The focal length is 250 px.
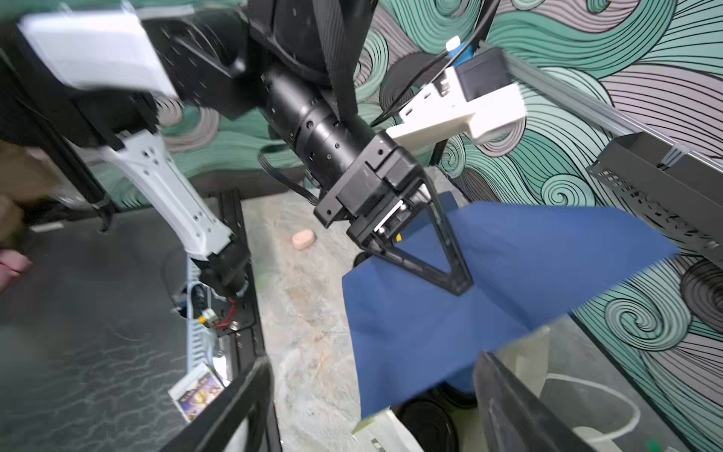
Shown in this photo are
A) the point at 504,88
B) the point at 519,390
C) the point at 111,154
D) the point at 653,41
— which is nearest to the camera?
the point at 519,390

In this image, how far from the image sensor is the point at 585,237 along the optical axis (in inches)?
5.81

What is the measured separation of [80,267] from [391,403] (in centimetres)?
73.9

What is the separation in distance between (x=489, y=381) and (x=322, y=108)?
0.17 metres

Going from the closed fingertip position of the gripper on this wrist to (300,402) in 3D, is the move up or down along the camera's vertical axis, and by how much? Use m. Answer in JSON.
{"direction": "down", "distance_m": 0.249}

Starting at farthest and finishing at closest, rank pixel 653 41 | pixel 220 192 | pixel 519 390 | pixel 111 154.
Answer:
pixel 220 192 > pixel 653 41 > pixel 111 154 > pixel 519 390

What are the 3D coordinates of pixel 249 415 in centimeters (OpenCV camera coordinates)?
(-3.7, 5.5, 7.7)

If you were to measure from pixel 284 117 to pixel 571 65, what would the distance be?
27.45 inches

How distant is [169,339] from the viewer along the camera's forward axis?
0.48m

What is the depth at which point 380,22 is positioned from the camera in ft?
2.05

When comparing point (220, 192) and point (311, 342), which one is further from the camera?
point (220, 192)

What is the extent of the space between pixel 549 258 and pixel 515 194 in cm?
71.0

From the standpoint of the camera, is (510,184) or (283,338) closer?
(283,338)

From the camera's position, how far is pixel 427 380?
0.521ft

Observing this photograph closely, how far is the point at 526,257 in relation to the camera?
0.523 ft

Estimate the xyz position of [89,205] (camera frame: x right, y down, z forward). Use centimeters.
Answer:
(-67.6, -3.8, 60.8)

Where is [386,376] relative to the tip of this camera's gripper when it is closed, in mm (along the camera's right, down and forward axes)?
(11, 48, 79)

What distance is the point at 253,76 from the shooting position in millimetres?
187

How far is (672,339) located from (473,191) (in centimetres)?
57.3

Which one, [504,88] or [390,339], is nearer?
[504,88]

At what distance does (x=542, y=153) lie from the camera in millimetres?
683

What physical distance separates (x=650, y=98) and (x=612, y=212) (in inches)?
21.76

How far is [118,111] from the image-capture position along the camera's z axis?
0.31 metres

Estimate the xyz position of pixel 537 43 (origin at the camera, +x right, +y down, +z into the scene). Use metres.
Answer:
(0.409, -0.416, 0.629)

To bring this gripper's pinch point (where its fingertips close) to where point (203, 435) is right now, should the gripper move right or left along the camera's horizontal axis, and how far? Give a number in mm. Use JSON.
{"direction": "left", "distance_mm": 38}

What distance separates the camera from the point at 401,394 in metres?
0.16

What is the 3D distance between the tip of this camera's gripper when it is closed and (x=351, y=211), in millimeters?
87
